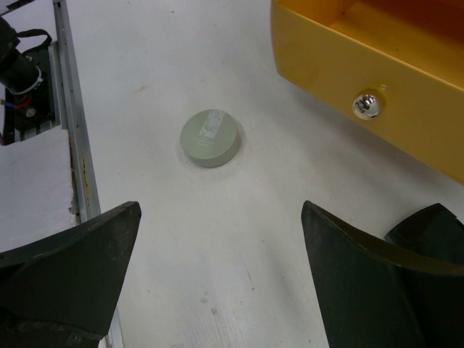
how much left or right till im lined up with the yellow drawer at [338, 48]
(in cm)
8.5 right
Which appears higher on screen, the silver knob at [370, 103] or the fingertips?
the silver knob at [370, 103]
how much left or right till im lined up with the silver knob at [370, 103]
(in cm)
10.8 right
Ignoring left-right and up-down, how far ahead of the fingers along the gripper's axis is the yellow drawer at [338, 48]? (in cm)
12.5
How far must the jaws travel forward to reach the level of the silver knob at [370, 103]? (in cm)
9.4
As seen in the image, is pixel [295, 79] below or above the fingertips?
above
